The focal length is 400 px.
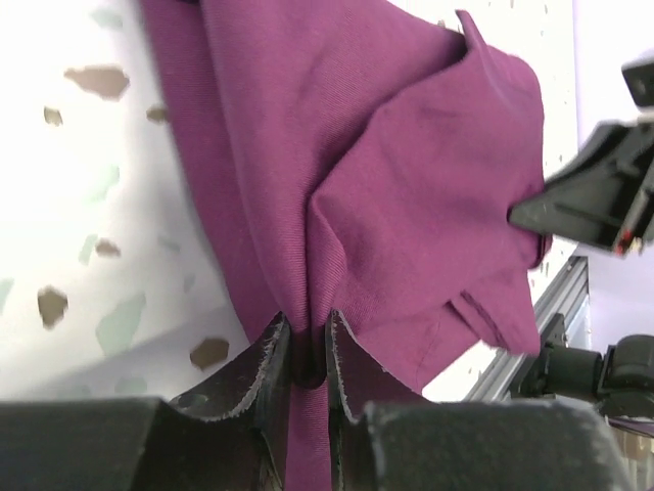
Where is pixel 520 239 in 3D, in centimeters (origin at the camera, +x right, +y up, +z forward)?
(14.8, 0.7, 31.3)

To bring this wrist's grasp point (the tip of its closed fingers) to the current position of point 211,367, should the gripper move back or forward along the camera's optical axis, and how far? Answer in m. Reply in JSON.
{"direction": "forward", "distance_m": 0.026}

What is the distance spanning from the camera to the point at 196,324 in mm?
169

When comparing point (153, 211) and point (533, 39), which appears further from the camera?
point (533, 39)

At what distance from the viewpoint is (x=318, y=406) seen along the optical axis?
0.141m

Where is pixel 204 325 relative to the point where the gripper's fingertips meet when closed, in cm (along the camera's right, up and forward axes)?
(-4.7, -0.9, 2.4)

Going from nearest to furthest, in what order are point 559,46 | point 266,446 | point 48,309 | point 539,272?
1. point 266,446
2. point 48,309
3. point 539,272
4. point 559,46

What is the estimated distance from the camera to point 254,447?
0.203ft

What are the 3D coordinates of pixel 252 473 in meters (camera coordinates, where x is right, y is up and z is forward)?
(-0.012, -0.034, 0.060)

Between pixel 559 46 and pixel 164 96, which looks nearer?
pixel 164 96

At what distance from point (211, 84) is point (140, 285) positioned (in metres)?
0.084

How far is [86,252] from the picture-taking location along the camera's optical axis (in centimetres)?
13.8

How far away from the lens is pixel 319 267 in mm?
141

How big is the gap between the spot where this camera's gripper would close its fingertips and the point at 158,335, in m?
0.063

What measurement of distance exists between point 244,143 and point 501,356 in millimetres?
386

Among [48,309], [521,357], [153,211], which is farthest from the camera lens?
[521,357]

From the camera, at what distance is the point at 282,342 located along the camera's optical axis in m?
0.111

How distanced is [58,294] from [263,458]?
0.340 ft

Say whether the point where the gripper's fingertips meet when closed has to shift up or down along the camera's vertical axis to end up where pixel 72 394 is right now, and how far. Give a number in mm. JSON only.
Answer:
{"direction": "down", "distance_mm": 26}

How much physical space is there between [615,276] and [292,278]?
0.762m

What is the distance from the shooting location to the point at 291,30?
0.171 meters

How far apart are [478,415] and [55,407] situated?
0.117 feet

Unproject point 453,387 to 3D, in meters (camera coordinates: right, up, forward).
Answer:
(0.105, -0.121, 0.348)

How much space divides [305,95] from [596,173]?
0.238m

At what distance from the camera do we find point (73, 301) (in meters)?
0.135

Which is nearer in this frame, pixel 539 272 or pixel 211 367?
pixel 211 367

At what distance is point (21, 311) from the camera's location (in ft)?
0.410
